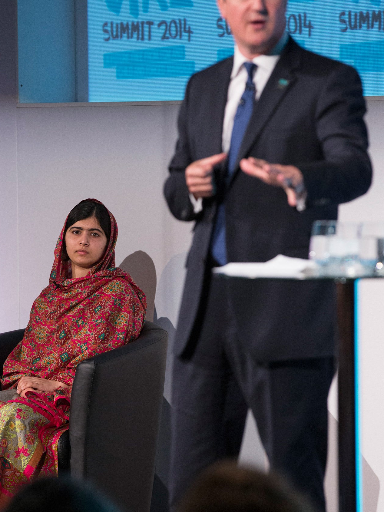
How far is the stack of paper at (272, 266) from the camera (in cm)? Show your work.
Opposite edges: (214, 268), (316, 269)
Real span ≈ 25.9 cm
Span in pixels = √((316 - 214)² + (269 - 268)²) = 102 px
Focal length ≈ 2850 px
Depth = focal length · real span / span in pixels = 2850 · 25.9 / 102 = 723.7 cm
